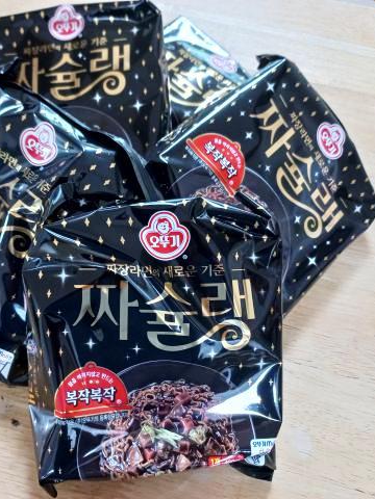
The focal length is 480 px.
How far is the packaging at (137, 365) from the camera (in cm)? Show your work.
Opposite edges: (151, 202), (151, 475)
True size ~ 15.9 cm
Size in the image = 475 - 202 = 273 px
Distance from the camera = focal length * true size / size in the image = 480 * 15.9 / 273 = 28.0 cm
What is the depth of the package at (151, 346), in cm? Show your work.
Opposite edges: (151, 202), (151, 475)
True size ~ 15.9 cm
Size in the image = 475 - 202 = 273 px
Distance from the camera = focal length * true size / size in the image = 480 * 15.9 / 273 = 28.0 cm
